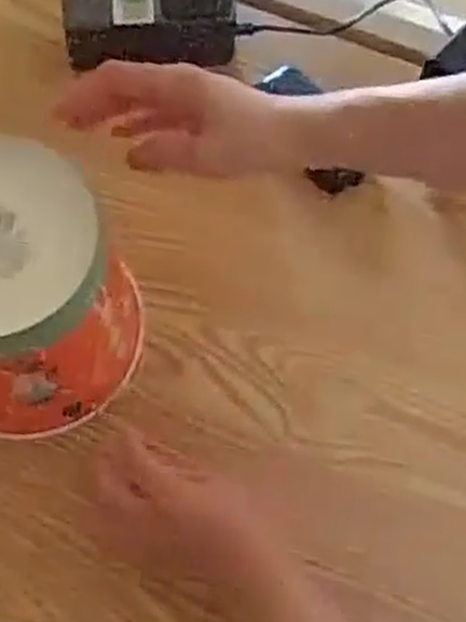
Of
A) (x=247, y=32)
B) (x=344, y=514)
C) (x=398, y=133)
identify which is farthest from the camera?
(x=247, y=32)

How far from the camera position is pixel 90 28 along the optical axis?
0.651 metres

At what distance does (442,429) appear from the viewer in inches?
22.92

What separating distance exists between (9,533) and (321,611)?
0.210 meters

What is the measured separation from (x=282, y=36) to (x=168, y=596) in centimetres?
44.0

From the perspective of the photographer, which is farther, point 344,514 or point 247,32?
point 247,32

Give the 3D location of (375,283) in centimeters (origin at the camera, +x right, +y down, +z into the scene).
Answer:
(10.4, -1.9, 62.7)

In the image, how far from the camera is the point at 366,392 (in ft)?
1.938

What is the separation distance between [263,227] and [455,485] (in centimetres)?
23.1

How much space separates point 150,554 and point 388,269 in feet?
0.887

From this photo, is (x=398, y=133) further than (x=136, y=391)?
No

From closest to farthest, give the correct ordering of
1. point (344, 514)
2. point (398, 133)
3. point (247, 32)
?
point (398, 133) < point (344, 514) < point (247, 32)

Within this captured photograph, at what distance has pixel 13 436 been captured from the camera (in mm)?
561

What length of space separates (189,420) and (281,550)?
0.107m

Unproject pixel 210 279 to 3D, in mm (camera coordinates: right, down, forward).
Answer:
(-16, -22, 619)

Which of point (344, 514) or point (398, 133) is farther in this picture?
point (344, 514)

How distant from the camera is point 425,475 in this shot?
1.859ft

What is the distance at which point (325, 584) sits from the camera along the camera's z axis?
21.00 inches

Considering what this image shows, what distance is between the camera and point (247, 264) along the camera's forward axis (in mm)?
627

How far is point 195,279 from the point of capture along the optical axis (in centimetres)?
62.0

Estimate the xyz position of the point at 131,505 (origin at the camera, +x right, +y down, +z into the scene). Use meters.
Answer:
(-0.067, 0.129, 0.544)

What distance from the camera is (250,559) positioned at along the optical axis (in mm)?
536

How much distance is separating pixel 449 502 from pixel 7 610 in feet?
0.979
